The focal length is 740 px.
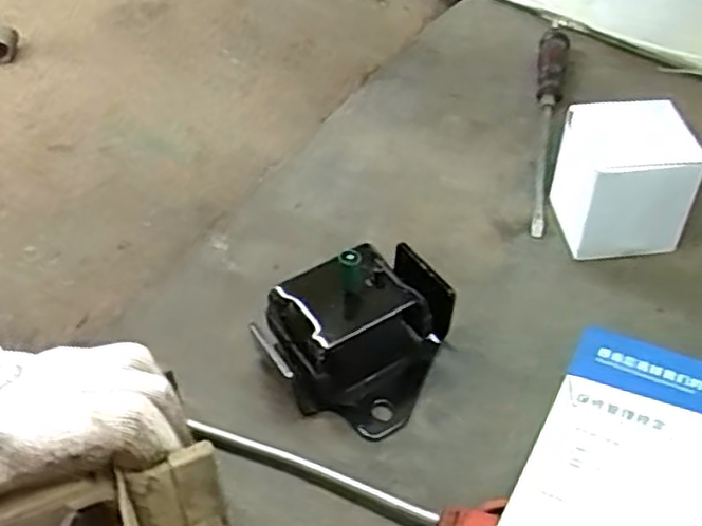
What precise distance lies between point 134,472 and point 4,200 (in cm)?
38.5

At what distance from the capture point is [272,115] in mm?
665

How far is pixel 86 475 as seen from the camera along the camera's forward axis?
11.33 inches

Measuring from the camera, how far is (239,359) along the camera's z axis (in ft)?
1.476

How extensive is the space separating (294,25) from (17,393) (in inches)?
23.65

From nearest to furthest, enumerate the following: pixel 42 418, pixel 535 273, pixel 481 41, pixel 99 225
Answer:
pixel 42 418 < pixel 535 273 < pixel 99 225 < pixel 481 41

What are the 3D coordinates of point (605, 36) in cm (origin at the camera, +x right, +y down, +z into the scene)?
(23.4, -20.9, 68.0)

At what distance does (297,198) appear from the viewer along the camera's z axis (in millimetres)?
545

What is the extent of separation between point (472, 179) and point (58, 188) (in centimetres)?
33.6

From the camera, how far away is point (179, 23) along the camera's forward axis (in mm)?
808

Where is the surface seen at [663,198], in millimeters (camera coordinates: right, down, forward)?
(191, -40, 451)

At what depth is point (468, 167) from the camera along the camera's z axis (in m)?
0.567

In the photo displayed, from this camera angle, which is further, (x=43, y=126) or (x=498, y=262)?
(x=43, y=126)

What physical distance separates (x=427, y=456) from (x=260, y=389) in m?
0.105

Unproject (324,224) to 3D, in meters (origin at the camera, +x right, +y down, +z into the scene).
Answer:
(-0.019, -0.027, 0.522)

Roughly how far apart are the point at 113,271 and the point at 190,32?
0.371 metres

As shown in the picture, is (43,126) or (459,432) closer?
(459,432)

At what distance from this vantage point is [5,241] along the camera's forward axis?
0.555 m

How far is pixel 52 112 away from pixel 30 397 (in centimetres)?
46.6

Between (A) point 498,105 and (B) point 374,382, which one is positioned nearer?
(B) point 374,382

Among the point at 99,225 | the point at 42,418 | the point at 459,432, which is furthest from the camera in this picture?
the point at 99,225

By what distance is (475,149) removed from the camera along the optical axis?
58.0 centimetres

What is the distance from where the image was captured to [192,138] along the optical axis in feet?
2.111
